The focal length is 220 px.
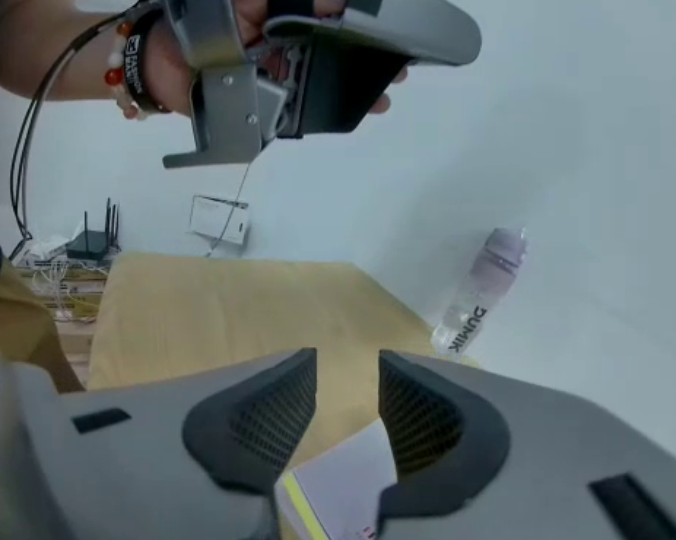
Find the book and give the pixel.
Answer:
[342, 504]

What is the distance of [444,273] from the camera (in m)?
0.490

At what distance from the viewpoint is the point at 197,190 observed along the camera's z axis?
34.45 inches

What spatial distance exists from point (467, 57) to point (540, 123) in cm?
46.4

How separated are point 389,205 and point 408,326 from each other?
333 millimetres

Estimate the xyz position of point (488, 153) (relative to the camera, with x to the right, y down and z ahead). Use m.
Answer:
(0.340, -0.253, 0.390)

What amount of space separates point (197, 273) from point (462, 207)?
564 millimetres

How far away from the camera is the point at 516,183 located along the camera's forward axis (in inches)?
14.00

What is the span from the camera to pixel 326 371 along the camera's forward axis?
299mm

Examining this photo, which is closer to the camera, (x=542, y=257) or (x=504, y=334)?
(x=542, y=257)

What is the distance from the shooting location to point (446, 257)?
1.593 feet

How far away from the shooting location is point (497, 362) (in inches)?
15.54

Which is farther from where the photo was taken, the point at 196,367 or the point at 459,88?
the point at 459,88

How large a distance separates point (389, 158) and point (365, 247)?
0.280 meters

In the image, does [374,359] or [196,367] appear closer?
[196,367]

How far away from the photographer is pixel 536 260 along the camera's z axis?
339 mm

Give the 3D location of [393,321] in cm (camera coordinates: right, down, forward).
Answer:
(12.2, 11.7, 48.1)

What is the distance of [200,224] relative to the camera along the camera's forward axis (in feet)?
3.103
